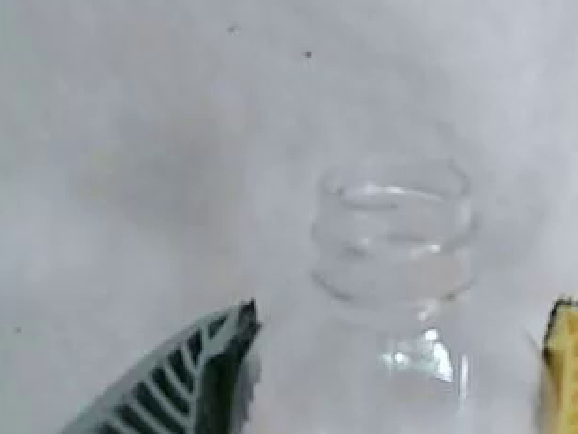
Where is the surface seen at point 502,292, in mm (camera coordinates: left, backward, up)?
(-35, -138, -13)

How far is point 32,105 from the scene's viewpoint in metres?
0.138

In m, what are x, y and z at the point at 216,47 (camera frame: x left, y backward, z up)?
(0.011, -0.134, 0.027)

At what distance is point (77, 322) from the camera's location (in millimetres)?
144

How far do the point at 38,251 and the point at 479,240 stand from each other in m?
0.072

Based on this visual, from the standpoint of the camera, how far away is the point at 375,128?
0.441 ft

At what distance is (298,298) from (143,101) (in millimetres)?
40

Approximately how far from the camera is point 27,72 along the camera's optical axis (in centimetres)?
13.7

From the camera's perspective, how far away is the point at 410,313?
12.7 centimetres

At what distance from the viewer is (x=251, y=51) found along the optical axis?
0.134m

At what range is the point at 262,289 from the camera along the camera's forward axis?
0.141 metres

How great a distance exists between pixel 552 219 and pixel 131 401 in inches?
2.85

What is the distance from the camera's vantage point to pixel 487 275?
13.8 cm

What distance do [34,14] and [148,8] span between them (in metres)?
0.018

